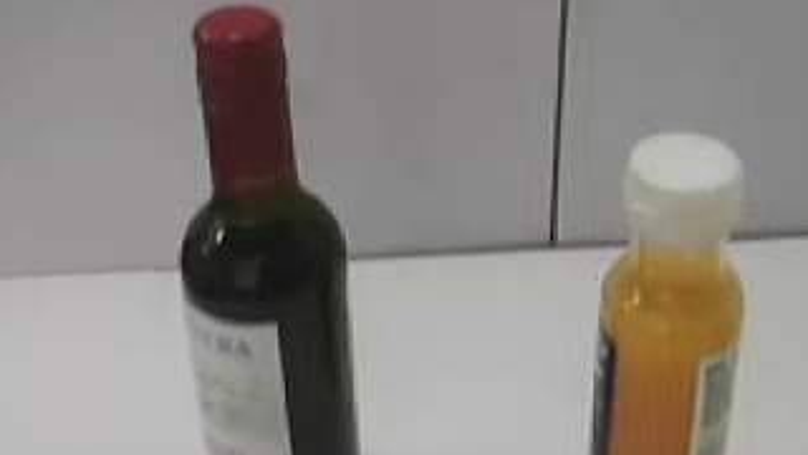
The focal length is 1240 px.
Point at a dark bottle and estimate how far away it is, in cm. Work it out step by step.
Position in the image: (266, 248)
Edge pixels: (186, 299), (345, 289)
Size in the image = √((345 - 186)² + (299 - 289)²) = 159 px
Real size ≈ 5.6 cm
Distance = focal length · real size / size in the image = 1240 · 5.6 / 159 = 43.7 cm
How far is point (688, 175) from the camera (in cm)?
40.3
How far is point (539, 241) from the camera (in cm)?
68.9
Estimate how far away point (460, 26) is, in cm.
61.3
